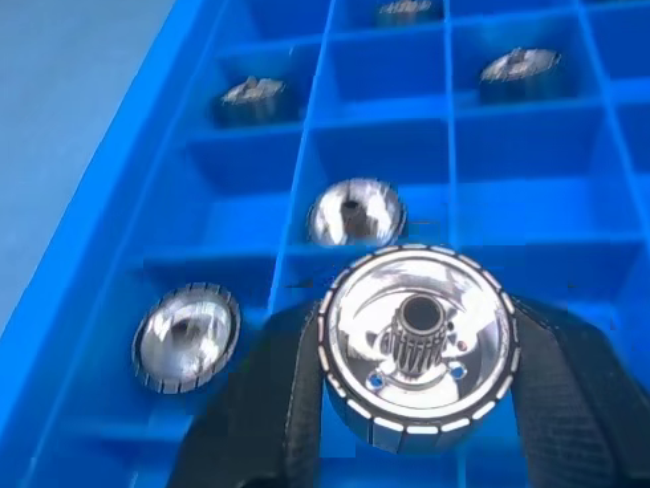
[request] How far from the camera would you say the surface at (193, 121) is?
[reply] ~21.5 centimeters
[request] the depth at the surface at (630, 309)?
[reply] ~14.2 centimeters
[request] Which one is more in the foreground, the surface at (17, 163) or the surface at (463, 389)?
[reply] the surface at (463, 389)
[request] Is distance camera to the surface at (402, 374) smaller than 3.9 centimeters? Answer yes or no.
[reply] no
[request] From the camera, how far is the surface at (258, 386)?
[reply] ~7.3 centimeters
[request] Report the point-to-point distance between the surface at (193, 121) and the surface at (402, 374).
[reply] ~15.9 centimeters
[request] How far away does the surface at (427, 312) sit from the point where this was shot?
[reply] ~9.5 centimeters
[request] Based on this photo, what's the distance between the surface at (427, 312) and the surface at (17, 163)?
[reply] ~28.3 centimeters
